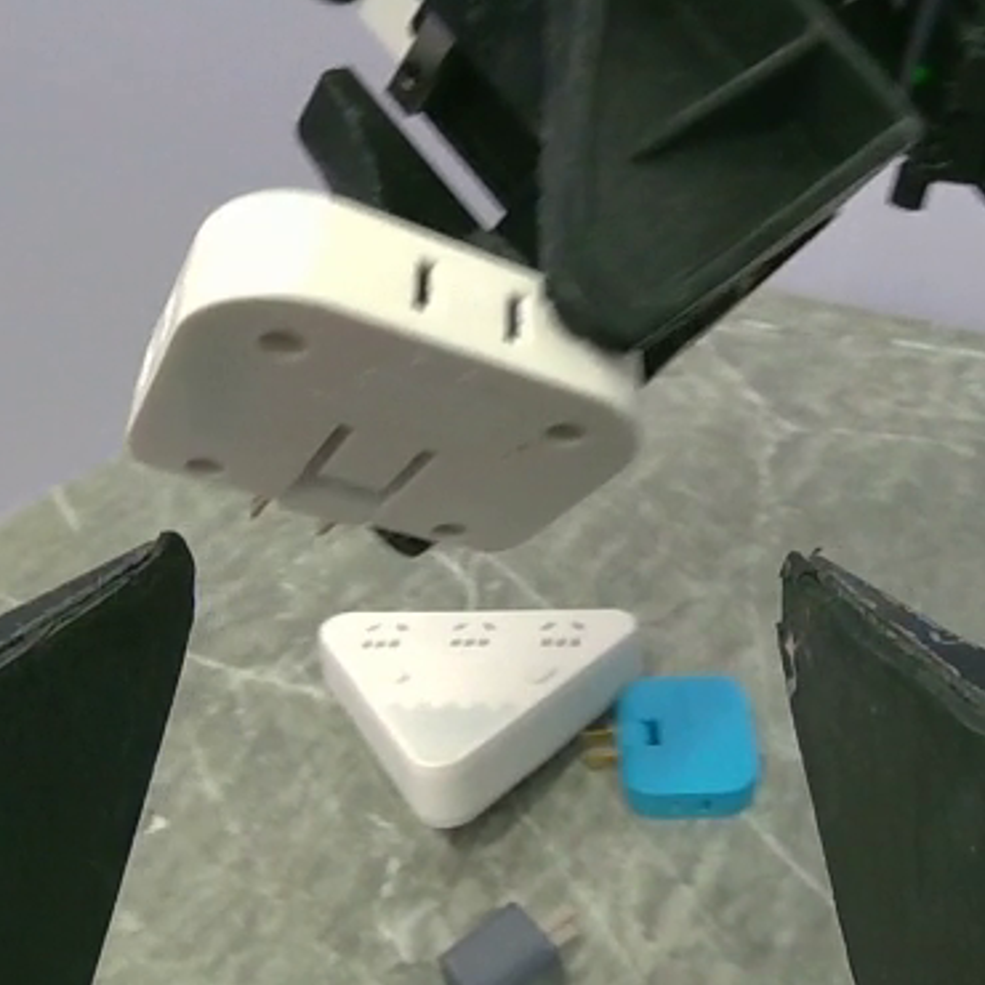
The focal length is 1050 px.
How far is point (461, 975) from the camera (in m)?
0.349
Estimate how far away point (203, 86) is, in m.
0.703
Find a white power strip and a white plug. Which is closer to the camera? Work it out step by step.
White power strip: pixel (464, 701), depth ≈ 43.2 cm
White plug: pixel (352, 368), depth ≈ 12.9 cm
Depths: 12.9 < 43.2
Closer to the camera: white plug
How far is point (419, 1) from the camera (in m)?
0.242
